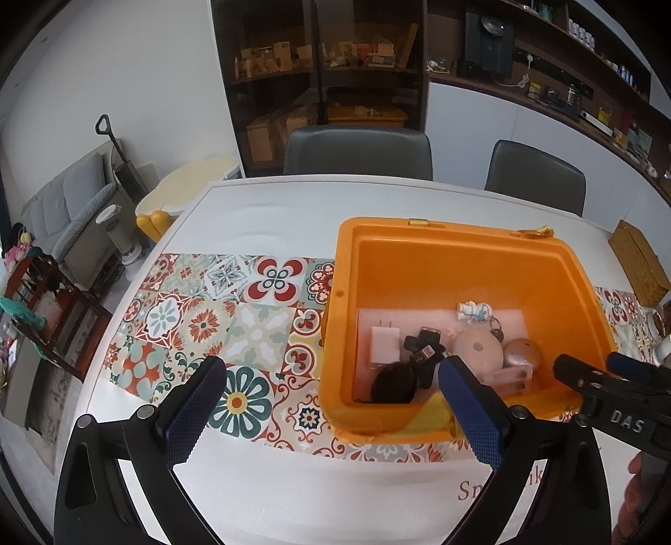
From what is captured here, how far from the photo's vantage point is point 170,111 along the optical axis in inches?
44.01

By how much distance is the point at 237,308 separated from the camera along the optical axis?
371 millimetres

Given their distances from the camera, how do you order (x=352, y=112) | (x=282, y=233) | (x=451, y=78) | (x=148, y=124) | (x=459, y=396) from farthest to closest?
1. (x=148, y=124)
2. (x=352, y=112)
3. (x=451, y=78)
4. (x=282, y=233)
5. (x=459, y=396)

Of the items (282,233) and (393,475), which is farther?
(282,233)

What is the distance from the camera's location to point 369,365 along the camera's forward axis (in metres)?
0.28

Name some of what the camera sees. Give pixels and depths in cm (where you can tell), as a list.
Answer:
- tile-pattern runner [235, 327]: 35.0 cm
- grey sofa [67, 210]
- white tabletop [269, 218]: 50.9 cm

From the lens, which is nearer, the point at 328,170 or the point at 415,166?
the point at 415,166

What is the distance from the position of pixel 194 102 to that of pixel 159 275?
135.5cm

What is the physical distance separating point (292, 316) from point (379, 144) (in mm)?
477

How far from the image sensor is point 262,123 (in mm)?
1043

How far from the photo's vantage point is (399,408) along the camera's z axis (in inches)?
5.45

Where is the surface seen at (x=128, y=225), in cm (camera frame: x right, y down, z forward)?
(-140.2, -41.0, 132.8)

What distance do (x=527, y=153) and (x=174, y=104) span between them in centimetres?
180.5

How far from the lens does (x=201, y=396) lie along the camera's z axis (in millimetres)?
82

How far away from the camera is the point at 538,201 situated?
54.3cm

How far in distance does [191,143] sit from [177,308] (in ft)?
4.96

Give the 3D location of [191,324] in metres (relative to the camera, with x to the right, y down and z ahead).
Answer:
(-0.219, 0.061, 0.355)

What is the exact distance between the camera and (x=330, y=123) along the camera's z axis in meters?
0.97
